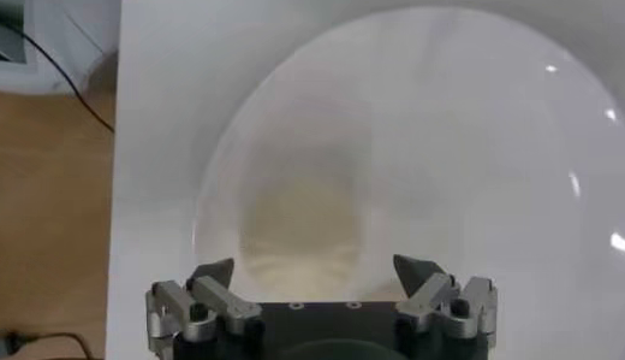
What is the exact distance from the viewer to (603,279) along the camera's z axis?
292mm

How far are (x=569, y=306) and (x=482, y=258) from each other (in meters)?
0.074

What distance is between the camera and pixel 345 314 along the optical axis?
15.9cm

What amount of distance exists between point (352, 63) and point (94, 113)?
858 mm

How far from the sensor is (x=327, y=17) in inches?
10.37

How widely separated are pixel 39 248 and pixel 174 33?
0.999 m

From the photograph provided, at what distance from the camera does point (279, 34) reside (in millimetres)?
261

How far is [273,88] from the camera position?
0.246m

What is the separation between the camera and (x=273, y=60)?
262 mm

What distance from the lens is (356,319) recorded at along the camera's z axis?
0.157 m

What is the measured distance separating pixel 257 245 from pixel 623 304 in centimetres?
26.3

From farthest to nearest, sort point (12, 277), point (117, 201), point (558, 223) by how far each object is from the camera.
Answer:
1. point (12, 277)
2. point (558, 223)
3. point (117, 201)

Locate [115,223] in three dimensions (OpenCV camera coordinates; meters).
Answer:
(-0.131, 0.029, 0.261)

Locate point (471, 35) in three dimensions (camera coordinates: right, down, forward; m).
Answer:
(0.103, -0.093, 0.258)

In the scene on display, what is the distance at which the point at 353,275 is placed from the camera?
0.280 m

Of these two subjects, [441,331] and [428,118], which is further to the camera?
[428,118]

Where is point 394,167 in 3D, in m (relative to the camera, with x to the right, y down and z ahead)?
(0.056, -0.008, 0.275)

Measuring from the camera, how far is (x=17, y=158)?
964mm

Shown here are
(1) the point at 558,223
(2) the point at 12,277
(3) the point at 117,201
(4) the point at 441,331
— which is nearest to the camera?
(4) the point at 441,331

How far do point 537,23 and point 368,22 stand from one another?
0.128 meters

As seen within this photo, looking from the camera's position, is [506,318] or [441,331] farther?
[506,318]

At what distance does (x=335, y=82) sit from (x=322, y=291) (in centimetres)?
14.1
